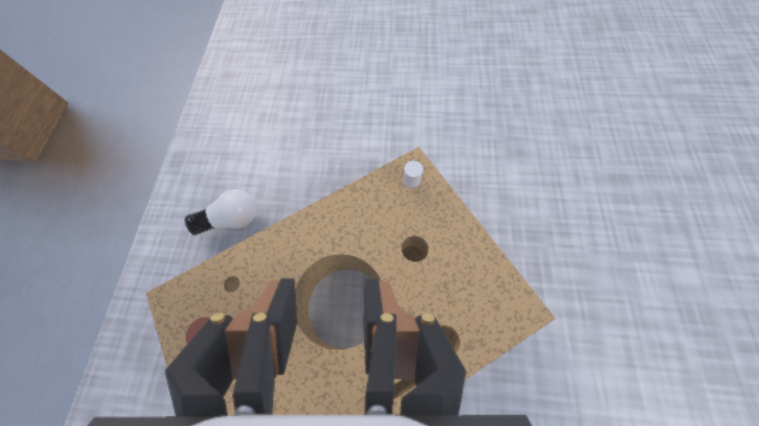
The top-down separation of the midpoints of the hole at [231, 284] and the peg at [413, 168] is 5.2 inches.
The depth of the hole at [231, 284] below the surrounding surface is 0.2 inches.
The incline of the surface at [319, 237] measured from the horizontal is 0°.
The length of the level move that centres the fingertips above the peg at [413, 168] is 3.8 inches.
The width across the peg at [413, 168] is 0.5 inches.
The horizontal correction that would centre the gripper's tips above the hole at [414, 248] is 2.3 inches.
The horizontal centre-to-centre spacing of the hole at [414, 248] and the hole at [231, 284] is 4.5 inches.
